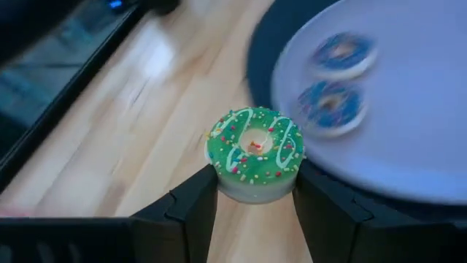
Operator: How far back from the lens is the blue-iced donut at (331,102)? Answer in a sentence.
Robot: The camera's distance to the blue-iced donut at (331,102) comes out to 17.2 centimetres.
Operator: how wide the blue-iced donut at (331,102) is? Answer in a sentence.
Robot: The true width of the blue-iced donut at (331,102) is 4.6 centimetres.
